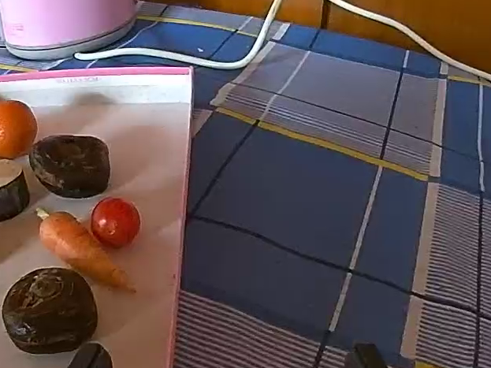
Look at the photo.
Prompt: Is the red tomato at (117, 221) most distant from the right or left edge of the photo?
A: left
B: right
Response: B: right

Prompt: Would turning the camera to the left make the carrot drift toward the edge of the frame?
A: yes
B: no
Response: B: no

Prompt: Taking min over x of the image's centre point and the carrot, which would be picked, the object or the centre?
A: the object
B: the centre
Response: A: the object

